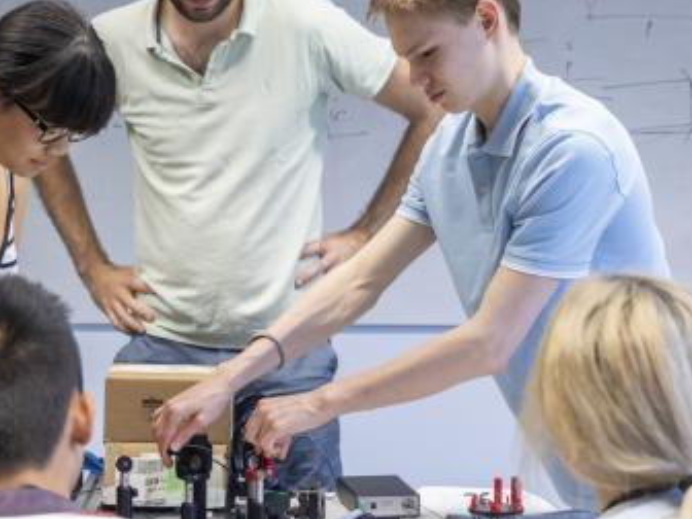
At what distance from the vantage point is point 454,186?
9.50 ft

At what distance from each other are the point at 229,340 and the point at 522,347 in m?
0.97

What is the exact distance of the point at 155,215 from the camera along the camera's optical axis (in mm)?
3650

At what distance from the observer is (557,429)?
1.50 m

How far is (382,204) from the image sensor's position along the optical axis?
3.89 m

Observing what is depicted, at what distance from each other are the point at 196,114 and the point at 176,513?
1031mm

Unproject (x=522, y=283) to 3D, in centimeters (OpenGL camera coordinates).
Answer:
(29, -4, -267)

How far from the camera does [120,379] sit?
300 centimetres

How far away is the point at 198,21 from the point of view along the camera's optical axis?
3.54 meters

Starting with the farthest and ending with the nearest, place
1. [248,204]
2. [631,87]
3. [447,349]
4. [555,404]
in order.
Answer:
[631,87] → [248,204] → [447,349] → [555,404]

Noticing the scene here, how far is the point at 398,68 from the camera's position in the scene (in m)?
3.74

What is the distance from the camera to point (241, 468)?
116 inches

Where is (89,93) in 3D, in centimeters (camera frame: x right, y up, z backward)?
(-43, 28, -271)

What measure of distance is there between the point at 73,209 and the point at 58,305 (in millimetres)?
2257

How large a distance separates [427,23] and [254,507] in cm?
88

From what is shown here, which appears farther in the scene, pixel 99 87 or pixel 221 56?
pixel 221 56

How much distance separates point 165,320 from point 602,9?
68.3 inches

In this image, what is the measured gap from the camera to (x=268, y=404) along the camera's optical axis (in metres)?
2.76

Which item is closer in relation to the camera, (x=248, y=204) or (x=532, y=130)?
(x=532, y=130)

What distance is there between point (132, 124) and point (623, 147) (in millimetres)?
1345

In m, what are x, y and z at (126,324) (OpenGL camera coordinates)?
(-0.50, -0.15, -3.63)

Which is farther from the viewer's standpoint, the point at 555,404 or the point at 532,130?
the point at 532,130

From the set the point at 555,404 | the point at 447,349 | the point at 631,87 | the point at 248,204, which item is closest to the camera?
the point at 555,404
